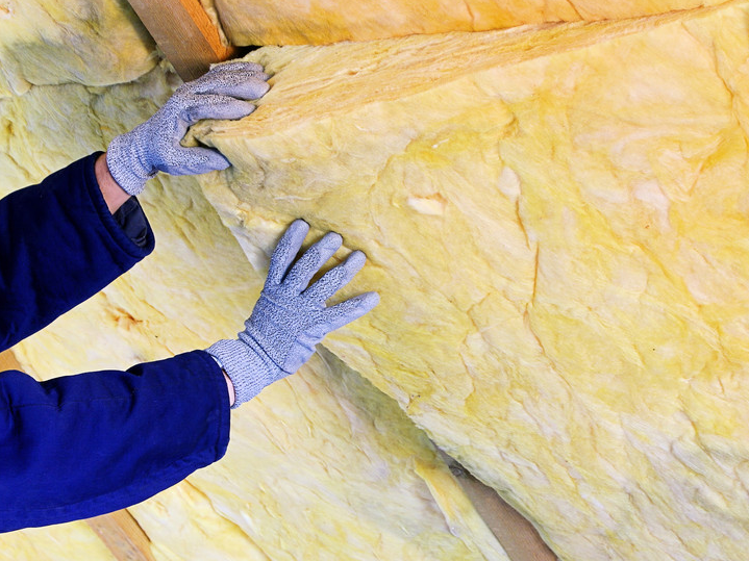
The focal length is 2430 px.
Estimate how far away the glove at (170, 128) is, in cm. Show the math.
Endpoints: (123, 190), (267, 76)
True size ≈ 21.9 cm
Size in the image = √((267 − 123)² + (190 − 76)²) = 184 px
Depth = focal length × true size / size in the image = 2430 × 21.9 / 184 = 289.2 cm
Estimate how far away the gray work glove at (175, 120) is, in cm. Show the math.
Endpoints: (122, 189), (267, 75)
True size ≈ 22.1 cm
Size in the image = √((267 − 122)² + (189 − 75)²) = 184 px
Depth = focal length × true size / size in the image = 2430 × 22.1 / 184 = 291.9 cm
